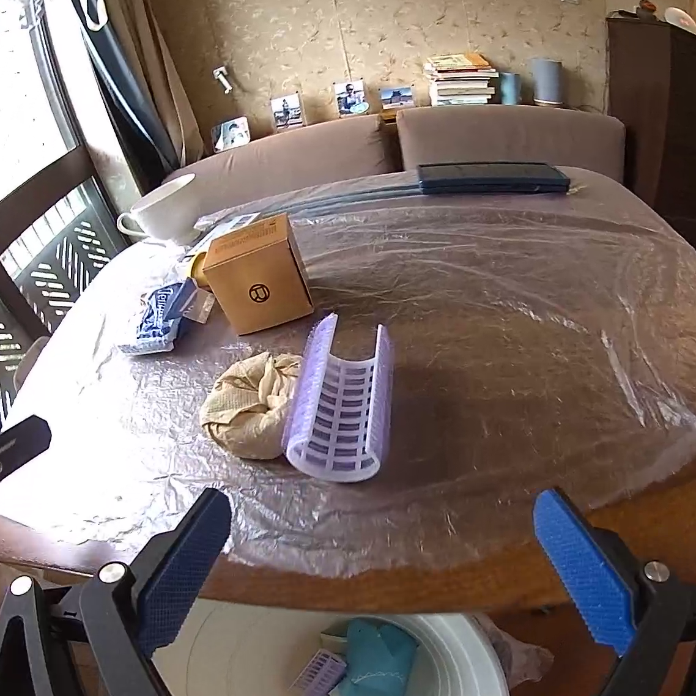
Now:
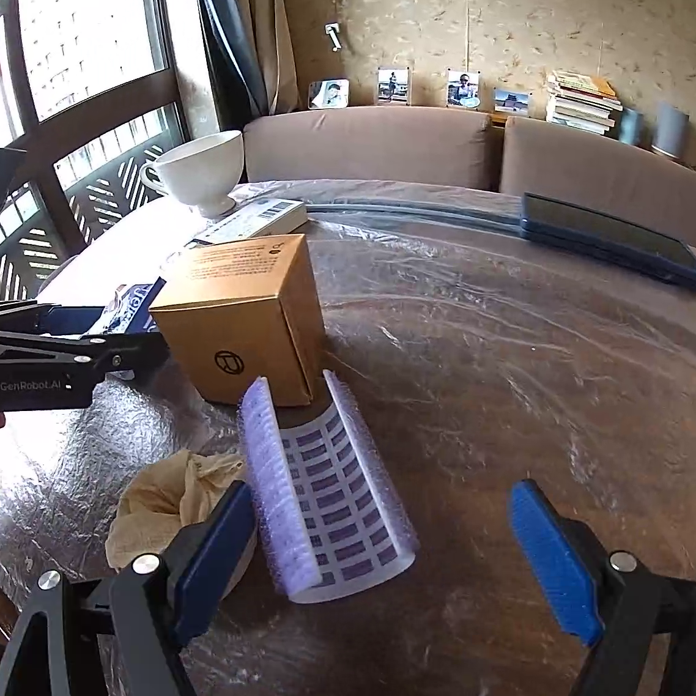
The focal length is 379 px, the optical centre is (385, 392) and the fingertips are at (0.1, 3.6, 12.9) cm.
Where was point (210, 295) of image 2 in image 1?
[241, 250]
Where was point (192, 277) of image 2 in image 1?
[223, 249]
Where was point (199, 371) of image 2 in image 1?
[239, 308]
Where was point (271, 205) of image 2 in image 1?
[236, 220]
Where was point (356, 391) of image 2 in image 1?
[340, 299]
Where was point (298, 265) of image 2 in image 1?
[289, 229]
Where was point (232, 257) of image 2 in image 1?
[244, 234]
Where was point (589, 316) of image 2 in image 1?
[480, 225]
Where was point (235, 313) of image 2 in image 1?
[261, 256]
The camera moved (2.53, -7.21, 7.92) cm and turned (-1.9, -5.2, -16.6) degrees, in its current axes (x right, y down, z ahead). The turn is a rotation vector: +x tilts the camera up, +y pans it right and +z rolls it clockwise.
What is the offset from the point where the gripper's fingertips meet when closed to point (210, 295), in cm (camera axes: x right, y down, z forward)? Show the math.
Match in image 1: (241, 250)
Lens distortion: noticeable, but triangulation still works here
Without the rotation = (241, 250) rotated by (1.9, 5.2, 16.6) degrees = (324, 209)
Disparity in x = 324 - 210 = 114 px
Pixels from centre = 324 - 385 = -61 px
Depth = (focal length · move right - pixels from centre · move ahead) / disparity = (379 · 2.53 - (-61) · 7.92) / 114 = (958.87 - (-483.12)) / 114 = 1441.99 / 114 = 12.6 cm
Right of the camera ≈ -6.5 cm
Down from the camera ≈ -3.6 cm
From the fingertips = (right, down, depth) - fingertips = (-6.5, -3.6, 12.6) - (0.1, 3.6, 12.9) = (-6.6, -7.2, -0.3) cm
Between the fingers? no
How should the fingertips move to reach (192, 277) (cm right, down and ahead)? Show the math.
Match in image 1: (223, 249)
Lens distortion: noticeable, but triangulation still works here
Without the rotation = (223, 249) rotated by (1.9, 5.2, 16.6) degrees = (308, 204)
Disparity in x = 308 - 192 = 116 px
Pixels from centre = 308 - 385 = -77 px
Depth = (focal length · move right - pixels from centre · move ahead) / disparity = (379 · 2.53 - (-77) · 7.92) / 116 = (958.87 - (-609.84)) / 116 = 1568.71 / 116 = 13.5 cm
Right of the camera ≈ -7.8 cm
Down from the camera ≈ -4.7 cm
From the fingertips = (right, down, depth) - fingertips = (-7.8, -4.7, 13.5) - (0.1, 3.6, 12.9) = (-7.9, -8.3, 0.6) cm
Between the fingers? no
